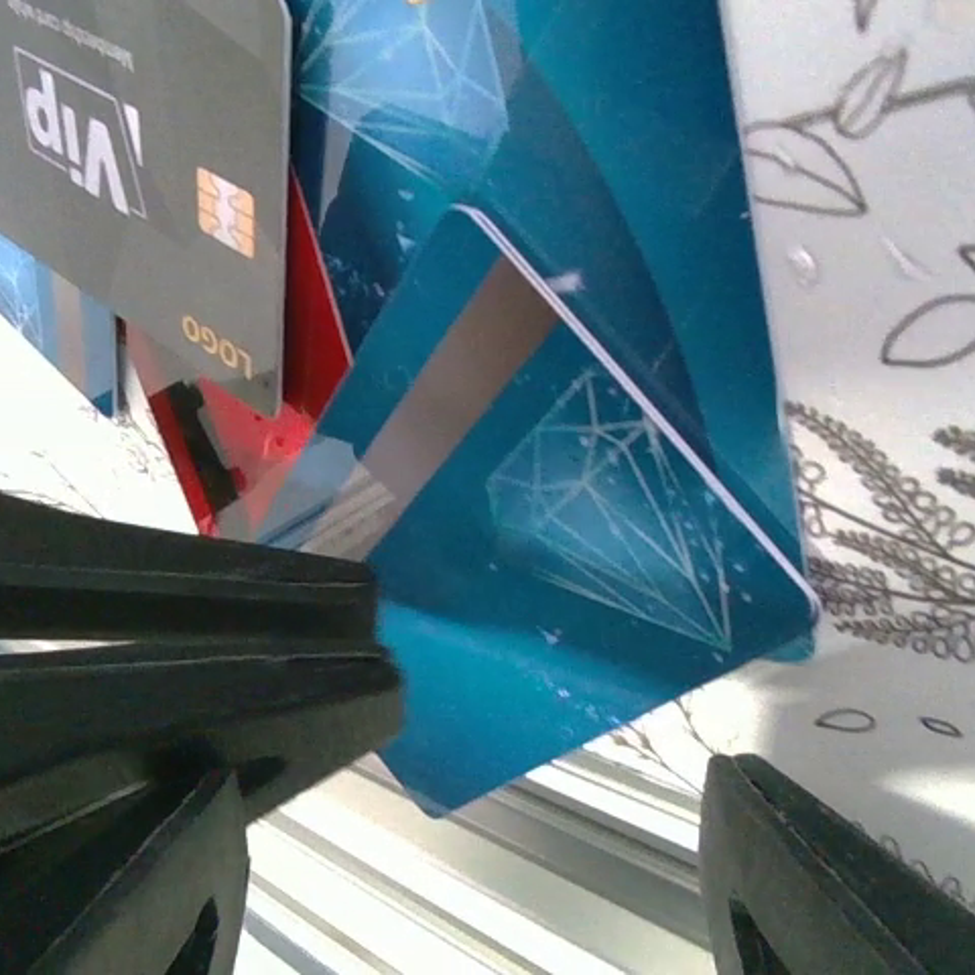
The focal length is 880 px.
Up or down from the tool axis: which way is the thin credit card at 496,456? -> up
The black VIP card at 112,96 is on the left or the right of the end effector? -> left
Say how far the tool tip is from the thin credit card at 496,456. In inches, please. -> 1.5
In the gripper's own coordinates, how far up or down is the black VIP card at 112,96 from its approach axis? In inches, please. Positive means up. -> 2.8
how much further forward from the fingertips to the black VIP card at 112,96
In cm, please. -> 5.5
